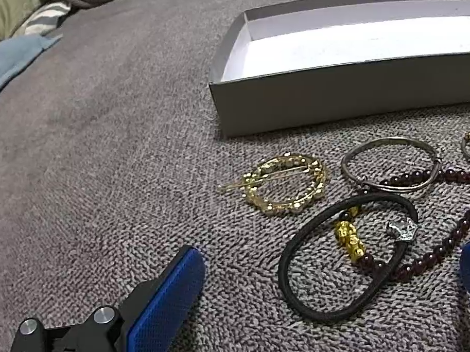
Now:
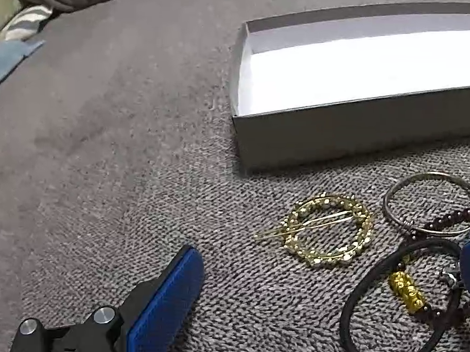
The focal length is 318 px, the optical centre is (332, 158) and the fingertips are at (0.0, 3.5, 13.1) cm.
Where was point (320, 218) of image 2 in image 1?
[281, 174]
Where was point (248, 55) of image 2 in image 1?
[246, 40]
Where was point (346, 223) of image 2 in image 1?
[304, 178]
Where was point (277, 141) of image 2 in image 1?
[250, 106]
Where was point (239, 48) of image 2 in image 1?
[233, 31]
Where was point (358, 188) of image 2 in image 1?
[321, 150]
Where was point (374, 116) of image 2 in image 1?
[346, 83]
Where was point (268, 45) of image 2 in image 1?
[266, 32]
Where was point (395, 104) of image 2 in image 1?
[367, 70]
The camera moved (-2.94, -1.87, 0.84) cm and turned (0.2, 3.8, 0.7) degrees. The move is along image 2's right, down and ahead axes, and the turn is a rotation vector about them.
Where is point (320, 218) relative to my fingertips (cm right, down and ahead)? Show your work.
In image 1: (281, 174)
Lens distortion: small
With the camera's turn undone = (281, 174) rotated by (-0.2, -3.8, -0.7) degrees = (259, 176)
Shift in x = 259 − 320 = -61 px
Pixels from centre = 259 − 332 = -73 px
Depth = (focal length × move right − pixels from centre × move ahead) / shift = (318 × (-2.94) − (-73) × 0.84) / (-61) = (-934.92 − (-61.32)) / (-61) = -873.6 / (-61) = 14.3 cm
Right of the camera = (x − centre x) × depth / focal length = (320 − 332) × 14.3 / 318 = -0.5 cm
Down from the camera = (y − centre y) × depth / focal length = (218 − 158) × 14.3 / 318 = 2.7 cm
Offset = (right, down, depth) − fingertips = (-0.5, 2.7, 14.3) − (0.0, 3.5, 13.1) = (-0.5, -0.8, 1.2) cm
Between the fingers? maybe
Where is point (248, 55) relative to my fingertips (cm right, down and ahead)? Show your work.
In image 1: (246, 40)
Lens distortion: too large to triangulate
Depth by eye ≈ 27.7 cm
Right of the camera ≈ -7.7 cm
Down from the camera ≈ -9.6 cm
Offset = (right, down, depth) − fingertips = (-7.7, -9.6, 27.7) − (0.0, 3.5, 13.1) = (-7.7, -13.1, 14.6) cm
Between the fingers? no
